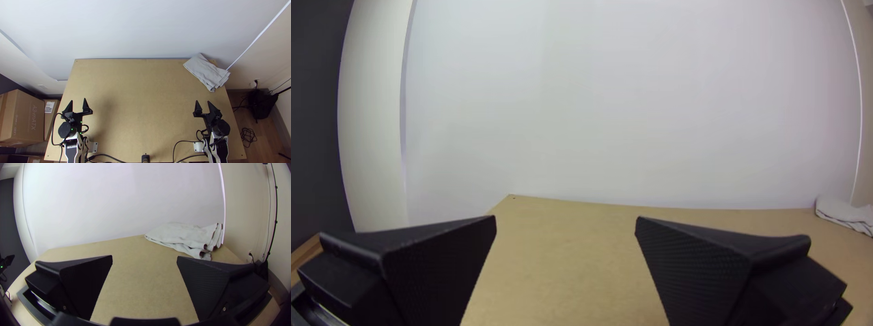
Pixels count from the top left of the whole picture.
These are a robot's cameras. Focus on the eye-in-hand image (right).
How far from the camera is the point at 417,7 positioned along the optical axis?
53.1cm

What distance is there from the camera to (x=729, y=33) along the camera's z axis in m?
0.481

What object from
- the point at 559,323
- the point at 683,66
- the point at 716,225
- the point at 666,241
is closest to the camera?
the point at 666,241

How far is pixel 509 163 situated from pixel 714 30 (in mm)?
659

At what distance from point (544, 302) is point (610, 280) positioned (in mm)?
95

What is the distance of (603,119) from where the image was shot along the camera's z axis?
21.71 inches

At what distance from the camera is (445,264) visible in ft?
0.201

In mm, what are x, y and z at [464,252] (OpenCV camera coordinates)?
(-42, 33, 73)

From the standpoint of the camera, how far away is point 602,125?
1.817 feet

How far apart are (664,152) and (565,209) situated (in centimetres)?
27.2

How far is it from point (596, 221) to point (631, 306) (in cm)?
24.7

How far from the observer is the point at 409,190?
0.642m

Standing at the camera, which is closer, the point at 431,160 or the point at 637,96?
the point at 637,96

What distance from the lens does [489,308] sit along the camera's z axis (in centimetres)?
21.4

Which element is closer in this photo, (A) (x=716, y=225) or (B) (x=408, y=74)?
(A) (x=716, y=225)

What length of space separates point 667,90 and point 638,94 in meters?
0.074

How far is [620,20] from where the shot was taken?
1.660 feet

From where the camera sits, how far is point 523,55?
21.21 inches

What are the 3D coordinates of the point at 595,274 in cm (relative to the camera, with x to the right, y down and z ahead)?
(2.1, 15.5, 30.1)

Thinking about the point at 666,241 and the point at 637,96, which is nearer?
the point at 666,241

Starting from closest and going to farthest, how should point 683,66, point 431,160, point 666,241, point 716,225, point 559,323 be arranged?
point 666,241 → point 559,323 → point 716,225 → point 683,66 → point 431,160

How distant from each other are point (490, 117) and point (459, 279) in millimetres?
561

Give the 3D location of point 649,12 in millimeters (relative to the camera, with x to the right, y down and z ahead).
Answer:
(178, -381, 495)
